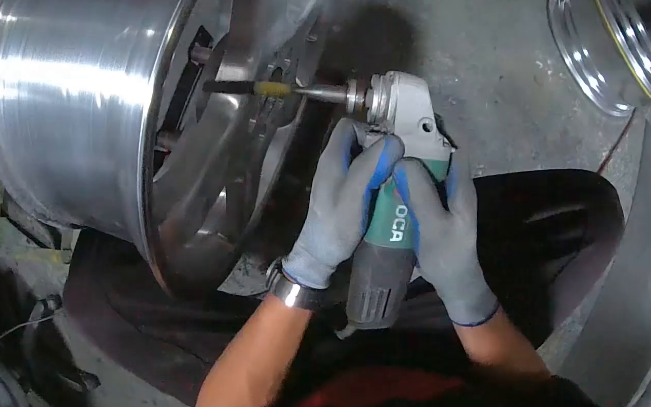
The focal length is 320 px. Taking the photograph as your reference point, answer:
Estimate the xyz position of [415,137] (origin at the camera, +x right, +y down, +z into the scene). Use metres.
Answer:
(0.071, -0.052, 0.239)

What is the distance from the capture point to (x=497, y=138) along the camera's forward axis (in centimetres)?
69.3

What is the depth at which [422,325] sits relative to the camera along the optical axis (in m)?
0.370

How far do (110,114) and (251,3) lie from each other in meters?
0.141

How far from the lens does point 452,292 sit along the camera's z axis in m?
0.276

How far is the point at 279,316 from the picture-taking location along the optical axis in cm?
28.4

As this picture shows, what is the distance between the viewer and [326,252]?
0.920 feet

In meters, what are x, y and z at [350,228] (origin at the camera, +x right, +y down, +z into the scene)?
(0.021, 0.020, 0.261)

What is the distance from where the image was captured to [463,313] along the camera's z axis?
0.275 metres

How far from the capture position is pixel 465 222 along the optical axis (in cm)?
25.9

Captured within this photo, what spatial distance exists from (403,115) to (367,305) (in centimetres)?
18.9

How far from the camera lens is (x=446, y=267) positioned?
26.3 centimetres

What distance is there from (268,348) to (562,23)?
1.075 metres

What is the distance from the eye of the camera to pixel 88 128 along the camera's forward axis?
0.587 ft

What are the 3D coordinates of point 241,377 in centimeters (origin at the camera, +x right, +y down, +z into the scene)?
(-8.5, 17.5, 27.3)
